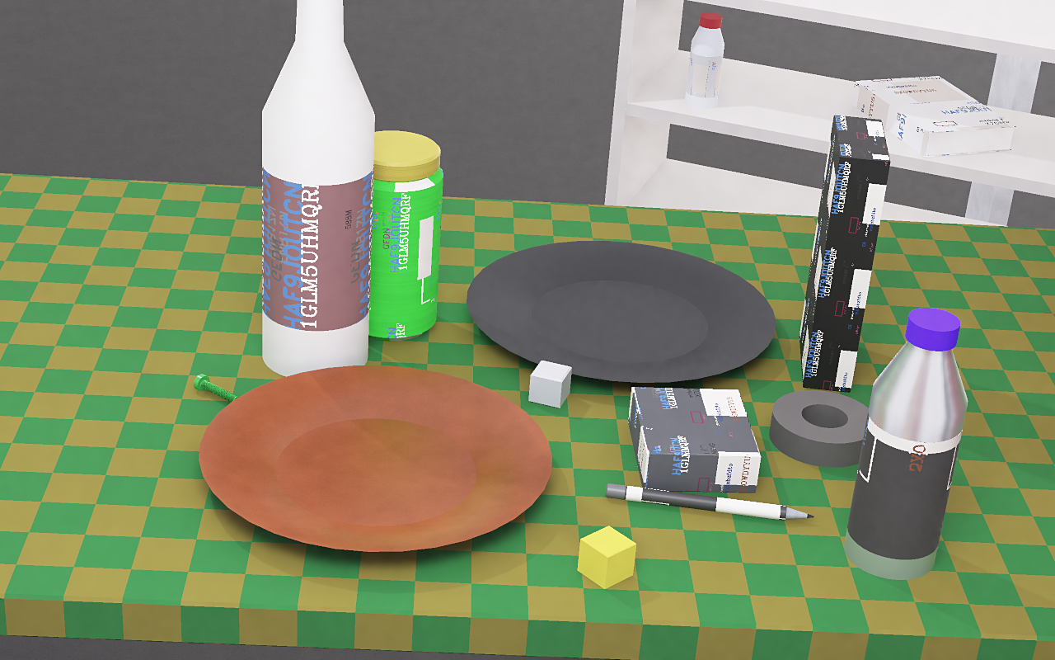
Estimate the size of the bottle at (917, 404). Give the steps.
Physical span ≈ 17.1 cm
Opposite edges: (883, 577), (937, 309)
Apparent span = √((937 - 883)² + (577 - 309)²) = 273 px
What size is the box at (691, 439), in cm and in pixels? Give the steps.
Physical span ≈ 8.2 cm
Opposite edges: (632, 438), (755, 441)
Apparent span = √((755 - 632)² + (441 - 438)²) = 123 px
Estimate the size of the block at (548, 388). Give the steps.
Physical span ≈ 2.9 cm
Opposite edges: (545, 404), (554, 363)
Apparent span = √((554 - 545)² + (404 - 363)²) = 42 px
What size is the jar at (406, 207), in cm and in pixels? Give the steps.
Physical span ≈ 15.2 cm
Opposite edges: (403, 340), (409, 132)
Apparent span = √((409 - 403)² + (340 - 132)²) = 208 px
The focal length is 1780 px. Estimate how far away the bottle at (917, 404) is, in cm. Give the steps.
Distance = focal length · physical span / apparent span = 1780 · 17.1 / 273 = 111.5 cm
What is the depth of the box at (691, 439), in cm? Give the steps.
Distance = focal length · physical span / apparent span = 1780 · 8.2 / 123 = 118.7 cm
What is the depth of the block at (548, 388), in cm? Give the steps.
Distance = focal length · physical span / apparent span = 1780 · 2.9 / 42 = 122.9 cm
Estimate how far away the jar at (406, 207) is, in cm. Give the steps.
Distance = focal length · physical span / apparent span = 1780 · 15.2 / 208 = 130.1 cm
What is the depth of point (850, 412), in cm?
122.9
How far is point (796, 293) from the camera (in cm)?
143.5
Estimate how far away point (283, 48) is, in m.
4.66
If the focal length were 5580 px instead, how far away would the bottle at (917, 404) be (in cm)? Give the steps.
Distance = focal length · physical span / apparent span = 5580 · 17.1 / 273 = 349.5 cm
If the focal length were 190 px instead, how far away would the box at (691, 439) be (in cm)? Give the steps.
Distance = focal length · physical span / apparent span = 190 · 8.2 / 123 = 12.7 cm
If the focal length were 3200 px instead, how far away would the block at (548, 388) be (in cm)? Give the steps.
Distance = focal length · physical span / apparent span = 3200 · 2.9 / 42 = 221.0 cm
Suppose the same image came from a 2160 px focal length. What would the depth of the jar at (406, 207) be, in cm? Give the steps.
Distance = focal length · physical span / apparent span = 2160 · 15.2 / 208 = 157.8 cm
